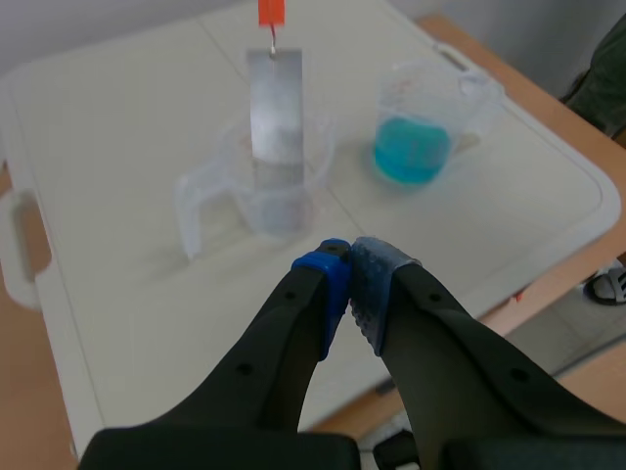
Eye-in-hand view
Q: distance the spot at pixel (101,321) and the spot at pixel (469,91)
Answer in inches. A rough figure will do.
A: 16 in.
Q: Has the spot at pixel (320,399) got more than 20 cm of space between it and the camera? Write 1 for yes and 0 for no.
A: 1
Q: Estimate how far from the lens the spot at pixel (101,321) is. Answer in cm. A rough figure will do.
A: 31 cm.
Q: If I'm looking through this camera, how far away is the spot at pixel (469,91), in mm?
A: 377 mm.
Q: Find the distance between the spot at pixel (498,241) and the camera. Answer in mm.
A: 370 mm.
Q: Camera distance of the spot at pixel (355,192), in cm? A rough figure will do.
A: 39 cm.
